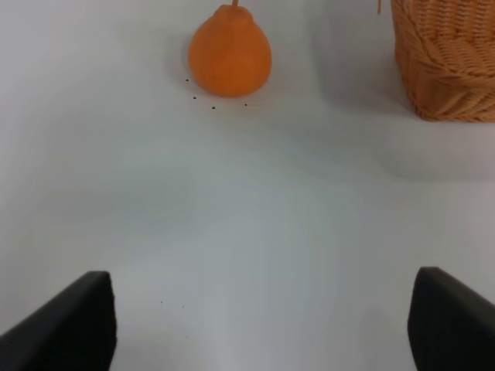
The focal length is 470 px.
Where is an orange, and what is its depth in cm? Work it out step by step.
Location: (230, 54)
Opposite edges: (205, 22), (253, 91)
Size in the image = √((253 - 205)² + (91 - 22)²) = 84 px
Physical size ≈ 8.0 cm
Distance from the camera = focal length × physical size / size in the image = 470 × 8.0 / 84 = 44.8 cm
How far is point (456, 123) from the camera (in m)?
0.474
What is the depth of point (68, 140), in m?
0.458
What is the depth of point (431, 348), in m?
0.103
